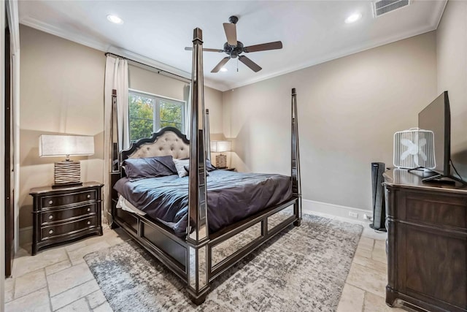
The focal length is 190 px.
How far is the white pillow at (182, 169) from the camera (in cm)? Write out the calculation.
Endpoints: (181, 159), (181, 177)
Physical span ≈ 32.7 cm
Span in the image = 177 - 159 = 18 px
Depth = focal length * physical span / span in the image = 190 * 32.7 / 18 = 345.2 cm
